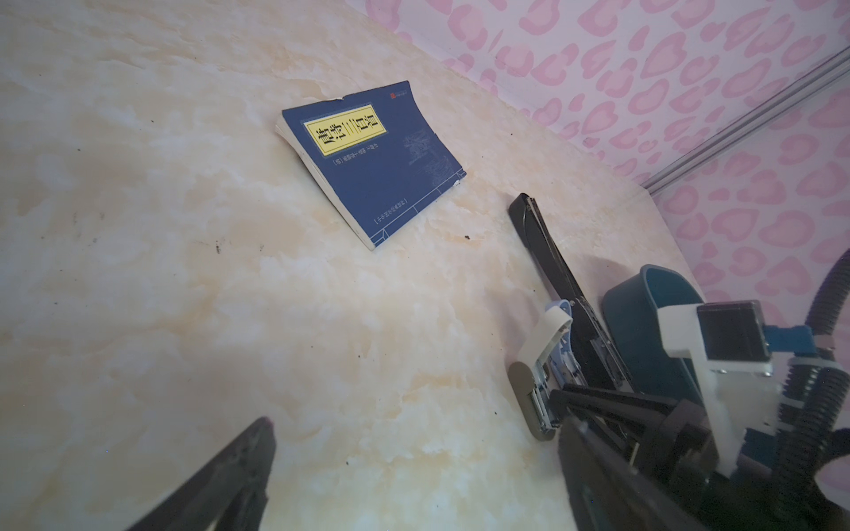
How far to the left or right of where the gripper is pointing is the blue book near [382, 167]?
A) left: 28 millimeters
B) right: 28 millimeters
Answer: A)
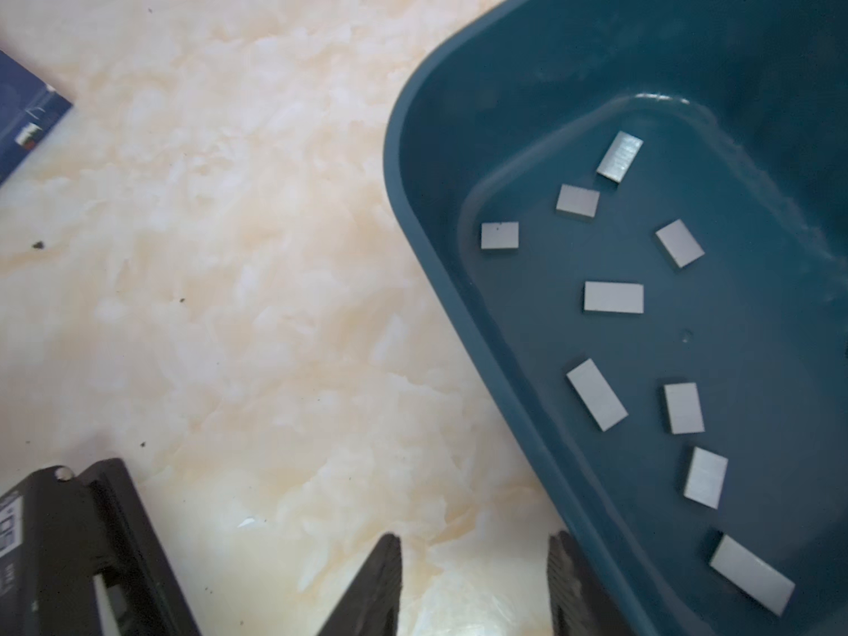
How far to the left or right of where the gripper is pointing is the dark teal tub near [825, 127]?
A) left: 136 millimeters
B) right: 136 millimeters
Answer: B)
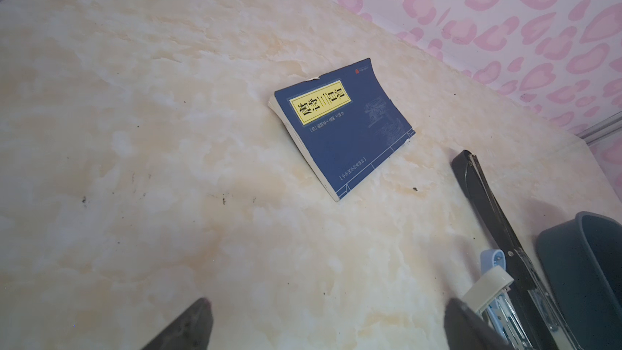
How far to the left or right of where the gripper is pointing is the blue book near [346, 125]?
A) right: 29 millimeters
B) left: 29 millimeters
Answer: A)
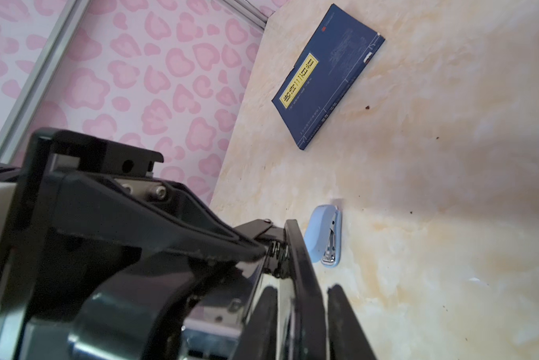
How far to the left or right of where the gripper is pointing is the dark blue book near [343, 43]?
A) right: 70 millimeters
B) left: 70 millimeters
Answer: A)
